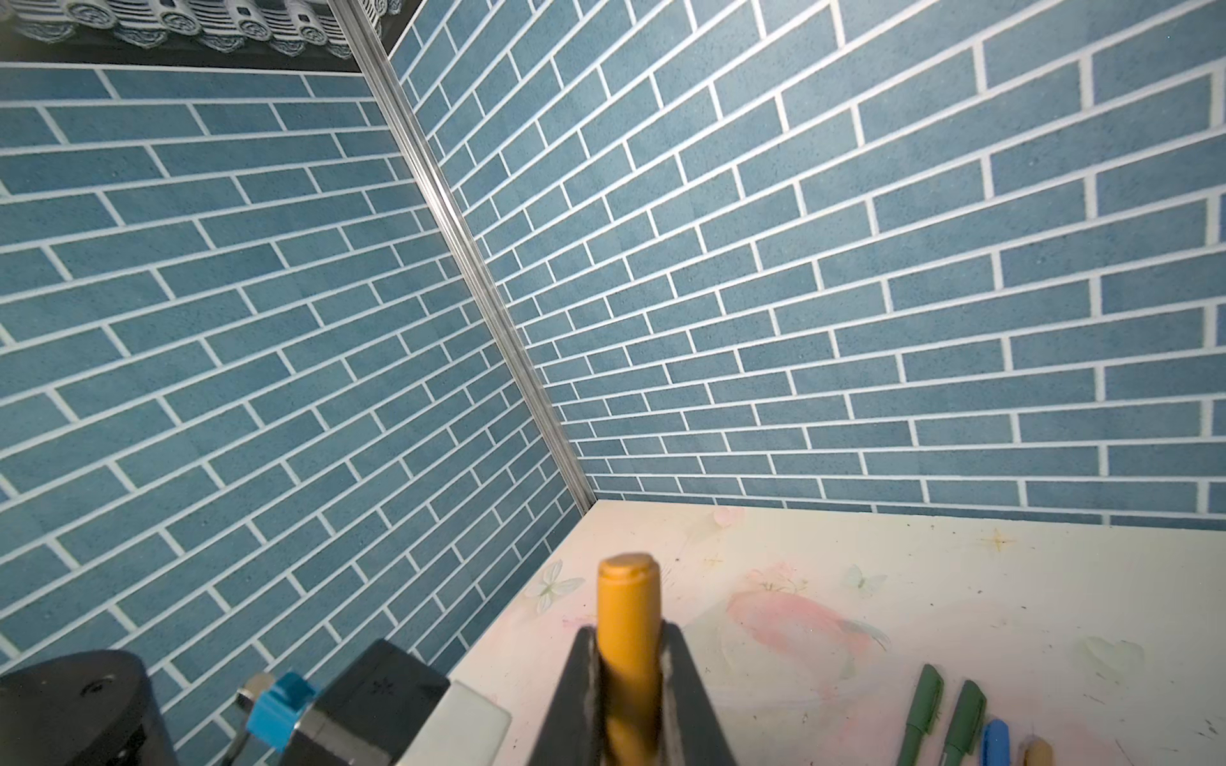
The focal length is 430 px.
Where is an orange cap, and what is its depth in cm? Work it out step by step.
Pixel: (626, 583)
Endpoints: (599, 659), (660, 659)
Size in pixels = 660 − 599 = 61 px
Physical size ≈ 1.2 cm
Depth = focal length × physical size ÷ size in pixels = 430 × 1.2 ÷ 61 = 8.5 cm
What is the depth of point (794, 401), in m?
0.588
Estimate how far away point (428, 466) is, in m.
0.716
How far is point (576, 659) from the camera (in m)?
0.081
